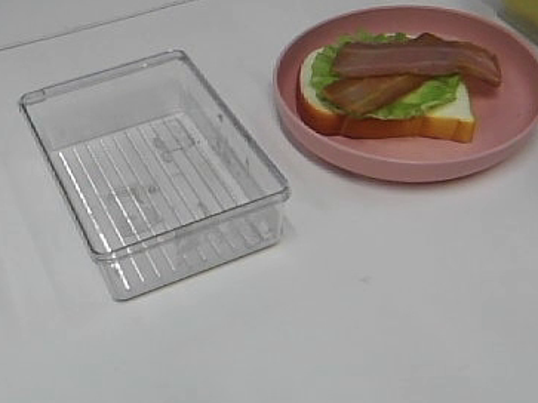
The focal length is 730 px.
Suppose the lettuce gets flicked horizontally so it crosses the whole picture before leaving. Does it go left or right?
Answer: Left
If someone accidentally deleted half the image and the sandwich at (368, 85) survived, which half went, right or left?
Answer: Left
